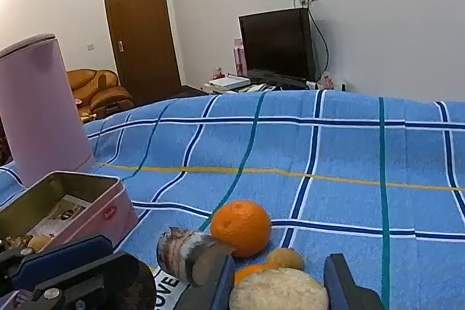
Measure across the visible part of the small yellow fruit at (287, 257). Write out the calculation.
Actual size ≈ 2.4 cm
Edges: (268, 255), (303, 260)
Size in the image = √((303 - 268)² + (260 - 255)²) = 35 px
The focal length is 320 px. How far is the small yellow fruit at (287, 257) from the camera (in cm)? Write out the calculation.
Distance from the camera = focal length × actual size / size in the image = 320 × 2.4 / 35 = 21.9 cm
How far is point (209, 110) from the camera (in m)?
0.423
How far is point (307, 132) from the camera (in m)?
0.367
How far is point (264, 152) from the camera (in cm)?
37.0
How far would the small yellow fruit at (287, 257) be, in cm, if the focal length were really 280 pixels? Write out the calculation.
Distance from the camera = focal length × actual size / size in the image = 280 × 2.4 / 35 = 19.2 cm
